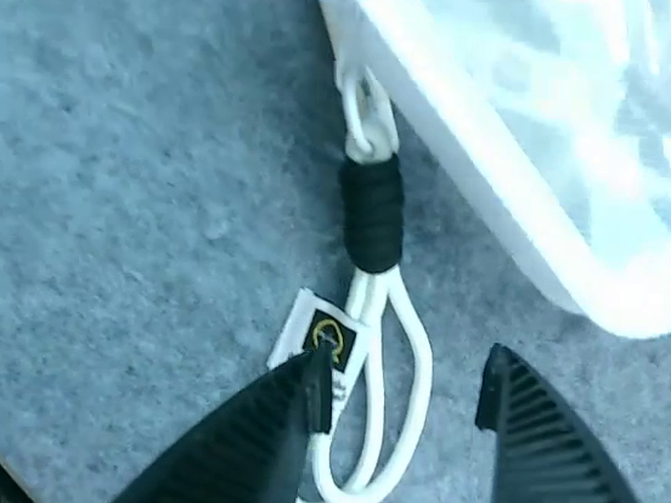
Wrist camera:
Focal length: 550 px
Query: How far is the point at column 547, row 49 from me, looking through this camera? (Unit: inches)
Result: about 6.1 inches
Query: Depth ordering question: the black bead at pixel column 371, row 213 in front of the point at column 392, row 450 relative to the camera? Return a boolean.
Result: true
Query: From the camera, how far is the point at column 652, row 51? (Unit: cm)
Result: about 15.7 centimeters
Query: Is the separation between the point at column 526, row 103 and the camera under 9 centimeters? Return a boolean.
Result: false
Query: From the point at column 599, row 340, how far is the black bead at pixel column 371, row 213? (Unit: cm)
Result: about 9.1 centimeters
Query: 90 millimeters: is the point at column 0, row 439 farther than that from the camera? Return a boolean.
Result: true
